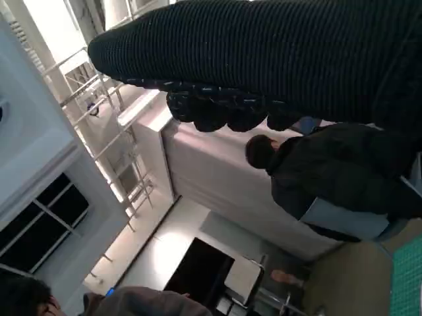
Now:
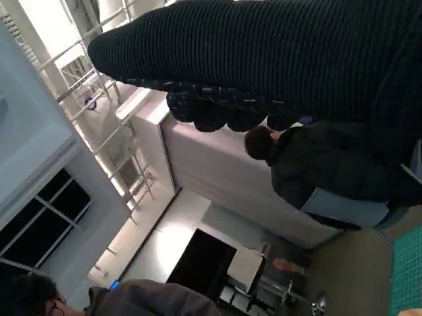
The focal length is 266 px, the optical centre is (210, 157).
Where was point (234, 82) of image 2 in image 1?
on the gripper
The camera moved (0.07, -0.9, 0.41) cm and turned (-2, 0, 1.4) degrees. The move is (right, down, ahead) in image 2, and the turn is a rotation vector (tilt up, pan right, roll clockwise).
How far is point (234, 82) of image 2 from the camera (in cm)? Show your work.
Same point in image 1: it moves with the camera, so can't triangulate
Estimated depth ≈ 6.7 cm
